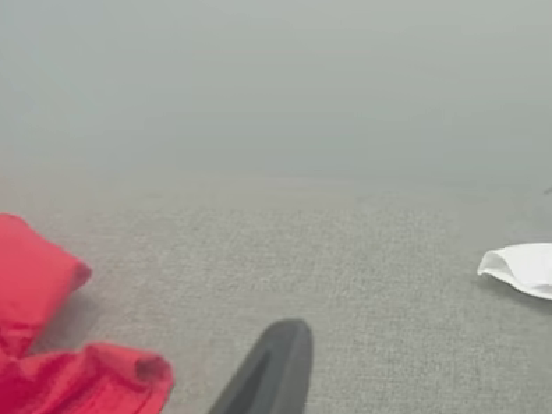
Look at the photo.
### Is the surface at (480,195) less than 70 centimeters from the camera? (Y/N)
Y

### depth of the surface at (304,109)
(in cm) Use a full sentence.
The surface at (304,109) sits 73.1 centimeters from the camera.

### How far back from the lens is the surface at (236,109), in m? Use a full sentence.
The surface at (236,109) sits 0.753 meters from the camera.

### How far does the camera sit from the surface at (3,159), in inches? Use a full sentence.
The distance from the camera to the surface at (3,159) is 34.0 inches.

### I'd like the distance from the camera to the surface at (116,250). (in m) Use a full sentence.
The surface at (116,250) lies at roughly 0.360 meters from the camera.

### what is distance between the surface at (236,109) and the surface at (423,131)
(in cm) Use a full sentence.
From the surface at (236,109) to the surface at (423,131) it is 19.2 centimeters.

